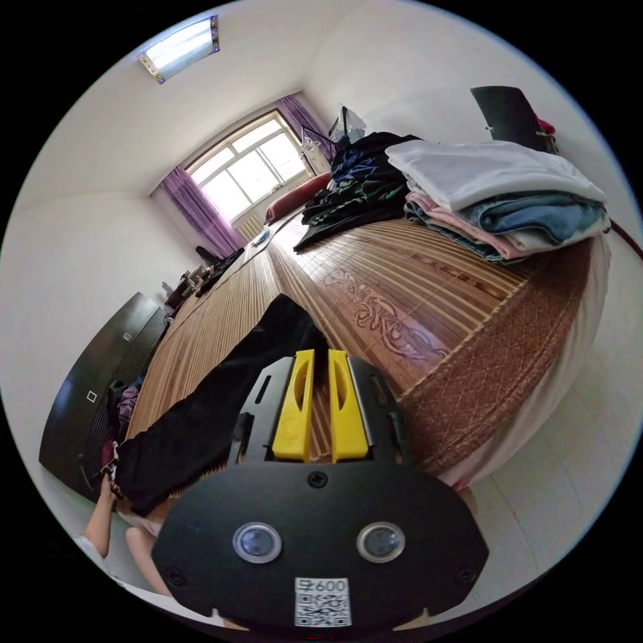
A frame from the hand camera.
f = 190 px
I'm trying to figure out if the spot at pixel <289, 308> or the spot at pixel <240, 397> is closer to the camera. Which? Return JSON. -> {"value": "spot at pixel <240, 397>"}
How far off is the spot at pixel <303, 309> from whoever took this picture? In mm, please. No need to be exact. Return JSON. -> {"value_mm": 418}
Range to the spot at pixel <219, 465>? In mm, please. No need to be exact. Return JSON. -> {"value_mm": 289}
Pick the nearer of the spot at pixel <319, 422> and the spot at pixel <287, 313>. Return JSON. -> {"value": "spot at pixel <319, 422>"}
